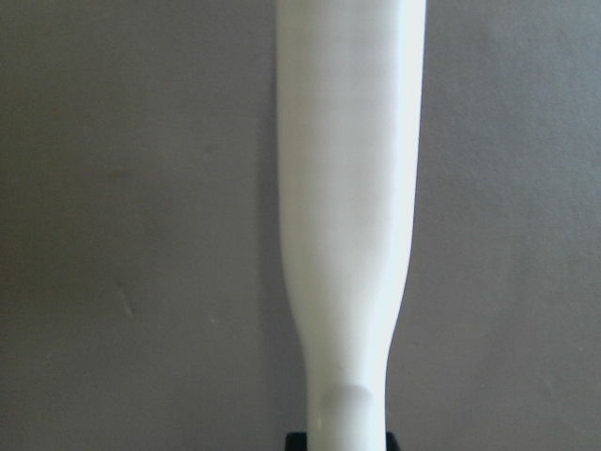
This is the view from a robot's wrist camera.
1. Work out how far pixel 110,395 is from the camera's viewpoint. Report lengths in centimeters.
23.1 centimeters
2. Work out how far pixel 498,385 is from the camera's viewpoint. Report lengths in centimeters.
23.3 centimeters
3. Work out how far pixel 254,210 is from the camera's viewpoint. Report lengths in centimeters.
21.8 centimeters
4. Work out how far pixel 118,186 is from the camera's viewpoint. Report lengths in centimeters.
21.5 centimeters
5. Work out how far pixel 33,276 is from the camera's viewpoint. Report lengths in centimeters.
22.2 centimeters
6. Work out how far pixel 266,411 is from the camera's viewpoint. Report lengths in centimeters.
23.4 centimeters
